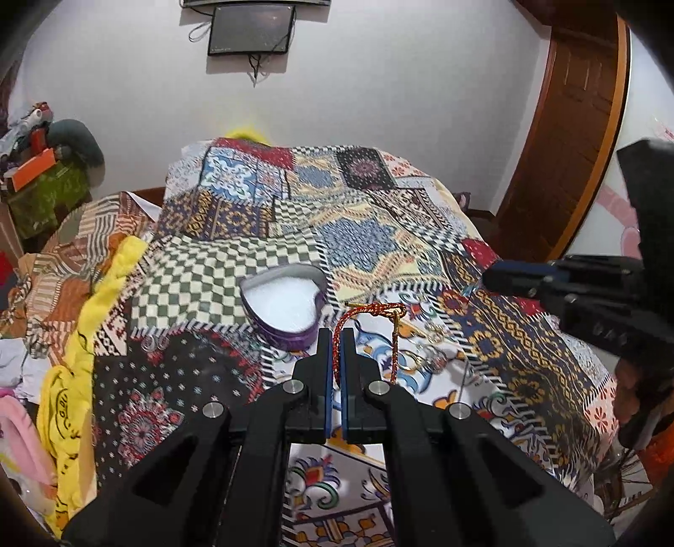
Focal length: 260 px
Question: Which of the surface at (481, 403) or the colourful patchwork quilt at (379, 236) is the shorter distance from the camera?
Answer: The surface at (481, 403).

